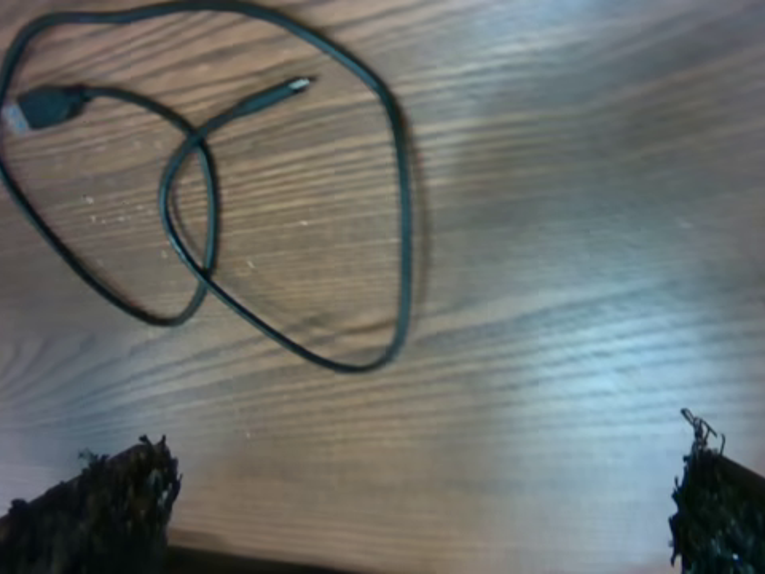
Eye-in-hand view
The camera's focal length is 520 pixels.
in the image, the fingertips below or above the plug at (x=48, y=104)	below
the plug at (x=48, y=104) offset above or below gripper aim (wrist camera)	up by 4.9 centimetres
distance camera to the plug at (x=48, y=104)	23.8 centimetres
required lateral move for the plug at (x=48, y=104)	left
